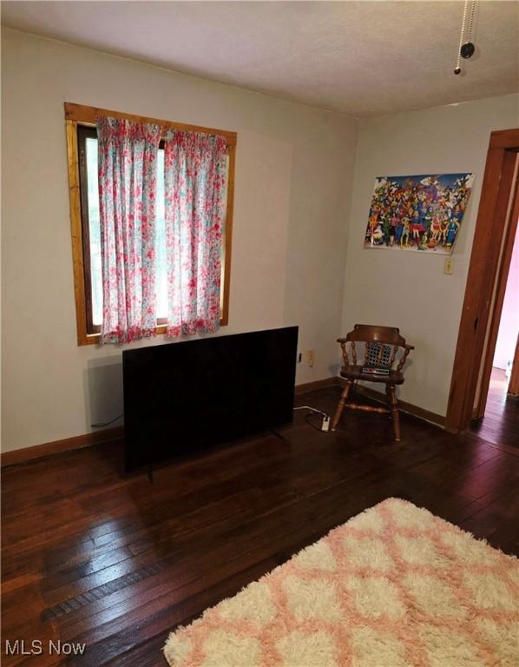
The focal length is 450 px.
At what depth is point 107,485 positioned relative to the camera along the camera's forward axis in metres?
2.64

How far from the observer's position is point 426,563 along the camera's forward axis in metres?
2.14

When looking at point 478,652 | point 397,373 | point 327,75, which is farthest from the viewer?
point 397,373

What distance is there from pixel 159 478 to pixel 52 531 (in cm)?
65

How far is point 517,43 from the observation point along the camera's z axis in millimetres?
2139

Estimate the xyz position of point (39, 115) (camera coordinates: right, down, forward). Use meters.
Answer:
(-1.22, -1.20, 2.48)

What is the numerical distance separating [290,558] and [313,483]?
0.68 metres

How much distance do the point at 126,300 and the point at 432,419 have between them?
2581 millimetres

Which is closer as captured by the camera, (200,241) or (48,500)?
(48,500)

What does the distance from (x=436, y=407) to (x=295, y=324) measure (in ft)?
4.43

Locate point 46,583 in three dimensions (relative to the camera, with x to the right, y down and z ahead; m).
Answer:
(-0.92, 1.07, 1.93)

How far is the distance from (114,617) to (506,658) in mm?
1515

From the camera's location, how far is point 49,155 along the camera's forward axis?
2.55 m

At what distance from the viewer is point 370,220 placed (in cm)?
395

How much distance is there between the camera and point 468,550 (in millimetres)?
2225

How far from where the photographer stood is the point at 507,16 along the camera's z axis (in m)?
1.88

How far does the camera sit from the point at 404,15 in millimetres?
1902

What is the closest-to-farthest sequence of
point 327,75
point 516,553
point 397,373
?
1. point 516,553
2. point 327,75
3. point 397,373

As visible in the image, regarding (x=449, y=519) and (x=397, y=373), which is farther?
(x=397, y=373)

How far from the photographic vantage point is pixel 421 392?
374 cm

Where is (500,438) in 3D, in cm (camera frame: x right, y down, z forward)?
(187, 81, 348)

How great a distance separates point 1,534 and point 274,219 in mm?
2733
